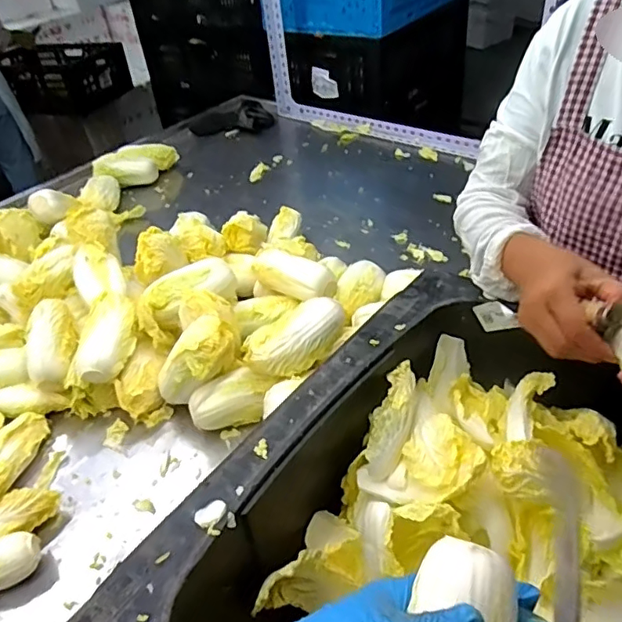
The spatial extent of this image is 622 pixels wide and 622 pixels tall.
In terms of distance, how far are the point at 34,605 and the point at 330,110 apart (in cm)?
139.6

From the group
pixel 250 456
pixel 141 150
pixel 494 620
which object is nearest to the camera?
pixel 494 620

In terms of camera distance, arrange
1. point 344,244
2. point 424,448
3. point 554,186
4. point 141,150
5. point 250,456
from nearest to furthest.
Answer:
point 250,456, point 424,448, point 554,186, point 344,244, point 141,150

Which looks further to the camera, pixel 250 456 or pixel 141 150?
pixel 141 150

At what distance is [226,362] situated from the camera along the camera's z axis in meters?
0.730

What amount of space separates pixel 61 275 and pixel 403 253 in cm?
59.5

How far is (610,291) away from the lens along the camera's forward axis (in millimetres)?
496

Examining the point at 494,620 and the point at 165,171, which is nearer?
the point at 494,620

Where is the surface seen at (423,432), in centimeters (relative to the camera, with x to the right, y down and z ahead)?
(12.1, 13.0, 58.9)

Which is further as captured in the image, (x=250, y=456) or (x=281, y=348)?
(x=281, y=348)

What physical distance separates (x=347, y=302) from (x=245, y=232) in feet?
0.759

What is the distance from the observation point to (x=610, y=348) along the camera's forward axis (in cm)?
48.8

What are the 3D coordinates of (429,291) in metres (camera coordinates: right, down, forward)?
(0.148, -0.025, 0.682)

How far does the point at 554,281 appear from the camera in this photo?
50.5 centimetres

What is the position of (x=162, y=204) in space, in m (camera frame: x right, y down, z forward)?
(-0.338, -0.242, 1.247)

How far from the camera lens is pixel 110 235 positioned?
3.187ft

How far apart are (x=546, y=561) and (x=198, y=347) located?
17.66 inches

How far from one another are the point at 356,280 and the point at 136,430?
15.25 inches

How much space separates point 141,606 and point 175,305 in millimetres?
431

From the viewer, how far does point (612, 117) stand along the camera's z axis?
0.588 meters

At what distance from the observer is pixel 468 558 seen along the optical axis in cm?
31.0

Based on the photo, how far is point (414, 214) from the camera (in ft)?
3.698

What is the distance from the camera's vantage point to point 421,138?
4.523 feet
